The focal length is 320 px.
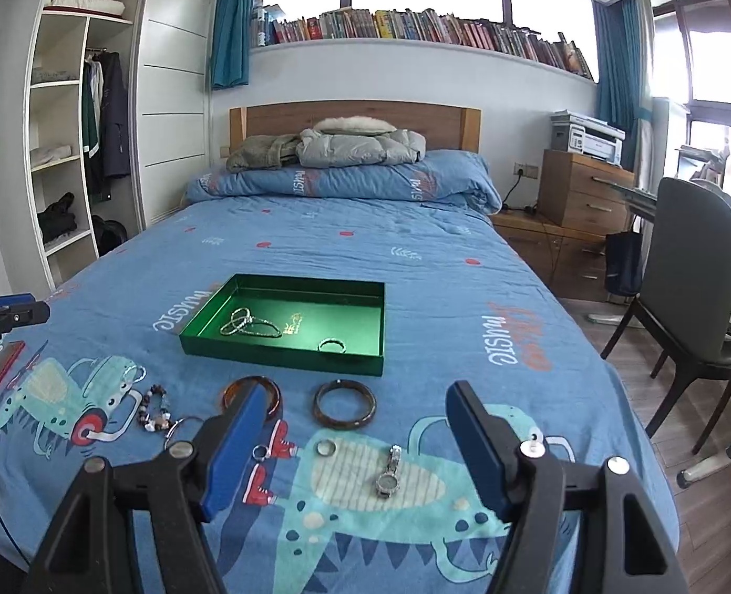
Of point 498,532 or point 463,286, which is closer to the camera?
point 498,532

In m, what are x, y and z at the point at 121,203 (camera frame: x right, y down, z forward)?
(-1.372, -0.531, 1.382)

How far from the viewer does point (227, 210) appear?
124.0 centimetres

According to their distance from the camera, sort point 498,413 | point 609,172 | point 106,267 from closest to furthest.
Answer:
point 498,413
point 106,267
point 609,172

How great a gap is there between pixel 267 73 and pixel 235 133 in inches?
18.00

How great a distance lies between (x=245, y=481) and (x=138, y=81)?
186.2 cm

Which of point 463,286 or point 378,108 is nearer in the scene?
point 463,286

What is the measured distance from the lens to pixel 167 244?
2.877 feet

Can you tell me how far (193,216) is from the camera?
3.892 feet

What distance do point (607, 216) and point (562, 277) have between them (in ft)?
1.545

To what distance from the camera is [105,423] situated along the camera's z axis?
0.300 metres

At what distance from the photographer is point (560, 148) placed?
1.501 meters

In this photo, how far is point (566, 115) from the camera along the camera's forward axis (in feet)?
4.461

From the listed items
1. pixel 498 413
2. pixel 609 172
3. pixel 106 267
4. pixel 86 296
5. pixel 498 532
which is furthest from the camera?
pixel 609 172

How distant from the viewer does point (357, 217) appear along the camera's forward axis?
45.06 inches

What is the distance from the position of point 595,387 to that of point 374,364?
351 mm

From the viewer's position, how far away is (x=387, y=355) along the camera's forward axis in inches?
18.17

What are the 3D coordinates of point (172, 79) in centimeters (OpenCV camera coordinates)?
(-113.5, -129.9, 132.6)

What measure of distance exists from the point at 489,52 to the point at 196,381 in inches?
85.17

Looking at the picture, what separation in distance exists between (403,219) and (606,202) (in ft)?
4.212

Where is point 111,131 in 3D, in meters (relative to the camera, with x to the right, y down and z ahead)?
(-1.246, -0.825, 1.060)

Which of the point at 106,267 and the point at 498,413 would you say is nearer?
the point at 498,413

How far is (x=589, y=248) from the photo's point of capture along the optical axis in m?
1.527
